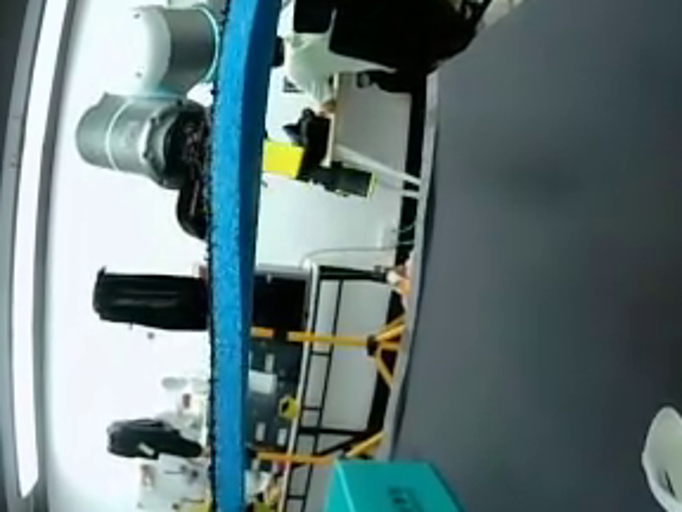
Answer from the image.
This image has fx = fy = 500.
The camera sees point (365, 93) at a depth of 312.7 cm.
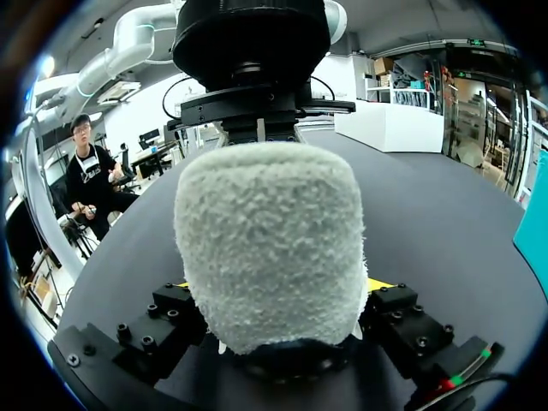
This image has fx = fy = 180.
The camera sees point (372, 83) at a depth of 357.9 cm.
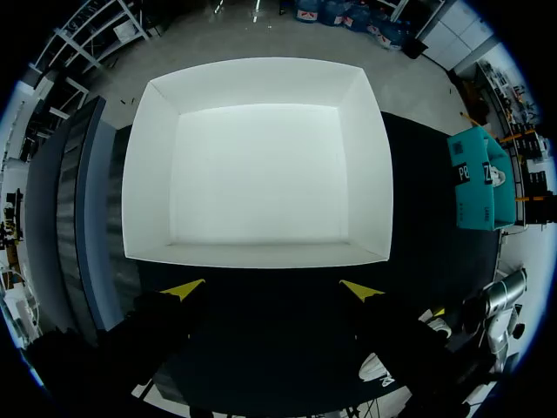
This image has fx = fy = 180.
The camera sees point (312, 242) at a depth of 34.7 cm.
